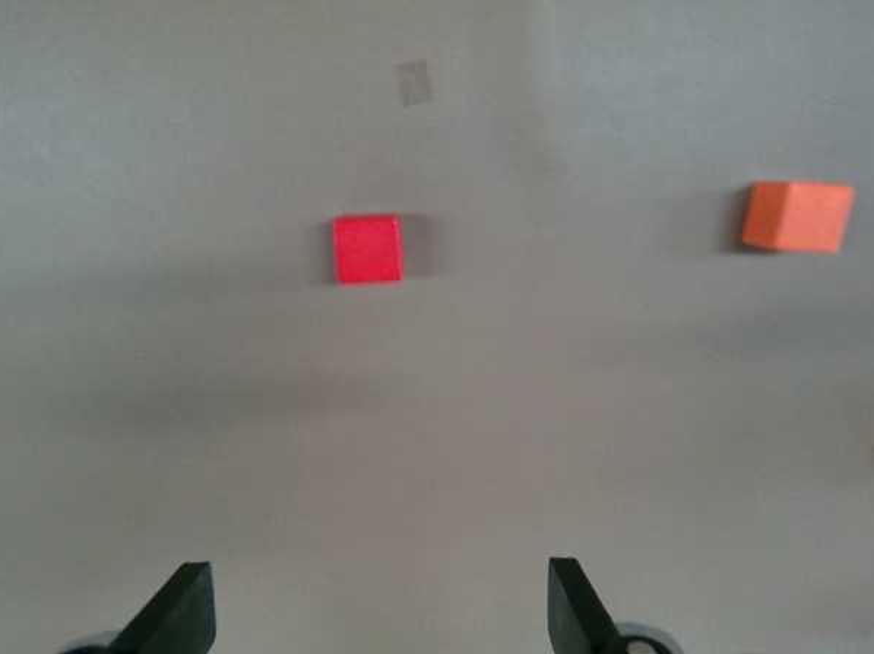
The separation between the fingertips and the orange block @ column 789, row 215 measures 419 mm.
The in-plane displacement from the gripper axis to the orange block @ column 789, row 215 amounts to 286 mm to the right and 145 mm up.
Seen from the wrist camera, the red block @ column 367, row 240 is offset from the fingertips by 29 mm to the left.
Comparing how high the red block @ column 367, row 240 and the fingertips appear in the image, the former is higher.
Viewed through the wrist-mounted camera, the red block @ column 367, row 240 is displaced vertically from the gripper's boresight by 126 mm up.
